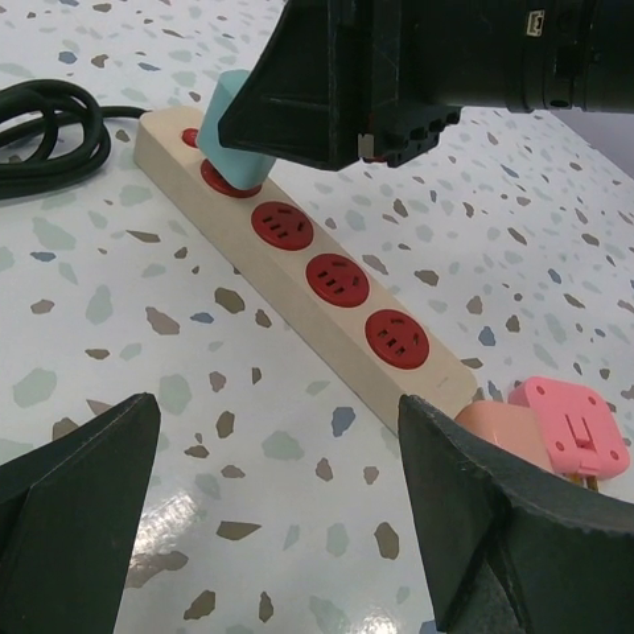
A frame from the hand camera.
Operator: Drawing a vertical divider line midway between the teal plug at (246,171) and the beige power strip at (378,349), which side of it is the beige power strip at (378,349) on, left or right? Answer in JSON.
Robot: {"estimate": "right"}
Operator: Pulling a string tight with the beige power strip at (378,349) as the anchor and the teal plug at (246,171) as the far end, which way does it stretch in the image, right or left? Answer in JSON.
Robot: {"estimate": "left"}
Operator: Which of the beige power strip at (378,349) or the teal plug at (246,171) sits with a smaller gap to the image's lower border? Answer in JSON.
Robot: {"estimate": "the beige power strip"}
